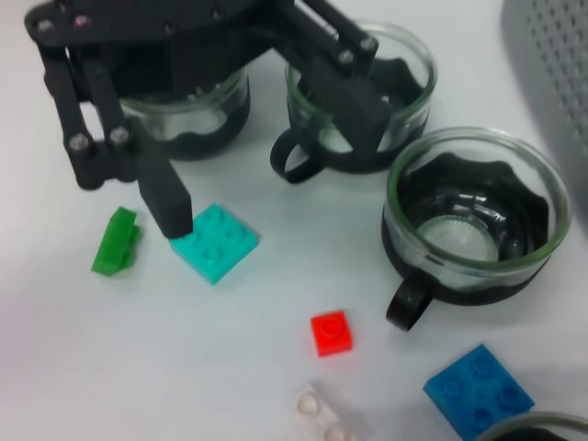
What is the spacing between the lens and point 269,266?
0.274 meters

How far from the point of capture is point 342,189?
298 millimetres

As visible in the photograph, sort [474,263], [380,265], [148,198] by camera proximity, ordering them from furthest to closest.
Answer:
[380,265] → [474,263] → [148,198]

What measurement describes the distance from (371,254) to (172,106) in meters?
0.120

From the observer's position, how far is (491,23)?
1.189ft

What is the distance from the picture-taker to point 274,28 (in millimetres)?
228

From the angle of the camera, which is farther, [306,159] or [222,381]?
[306,159]

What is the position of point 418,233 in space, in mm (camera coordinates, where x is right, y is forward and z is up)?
(49, 231, -4)

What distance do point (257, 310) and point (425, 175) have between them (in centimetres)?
10.3

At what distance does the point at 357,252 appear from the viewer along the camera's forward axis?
27.6 centimetres

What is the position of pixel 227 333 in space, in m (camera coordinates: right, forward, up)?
(-0.033, 0.256, -0.051)

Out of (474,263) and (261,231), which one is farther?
(261,231)

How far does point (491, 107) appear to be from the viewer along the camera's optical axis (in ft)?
1.059

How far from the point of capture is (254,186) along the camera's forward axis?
0.302m

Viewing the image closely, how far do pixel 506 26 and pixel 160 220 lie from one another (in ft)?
0.808

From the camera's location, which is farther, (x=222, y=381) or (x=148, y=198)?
(x=222, y=381)

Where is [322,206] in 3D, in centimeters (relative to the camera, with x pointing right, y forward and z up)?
(1.2, 29.2, 0.9)

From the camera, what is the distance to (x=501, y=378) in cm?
23.0

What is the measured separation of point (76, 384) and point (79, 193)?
0.108m

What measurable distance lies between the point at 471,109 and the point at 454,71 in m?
0.033

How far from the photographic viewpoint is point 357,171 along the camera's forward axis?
29.6 centimetres

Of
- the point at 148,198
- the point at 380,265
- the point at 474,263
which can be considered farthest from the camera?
the point at 380,265

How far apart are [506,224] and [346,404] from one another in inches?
4.47
